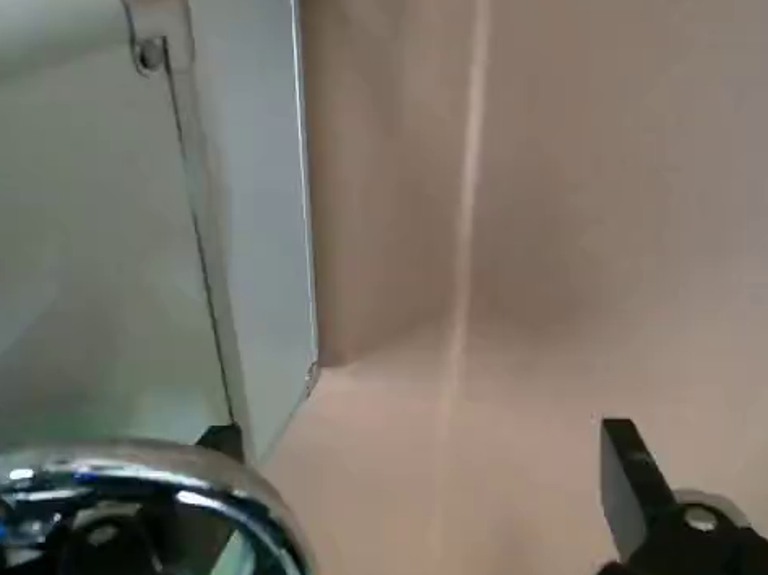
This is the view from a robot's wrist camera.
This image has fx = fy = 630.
Am I, at my fingertips, closer than 4 centimetres to the chrome carry handle @ x=8, y=497? Answer: no
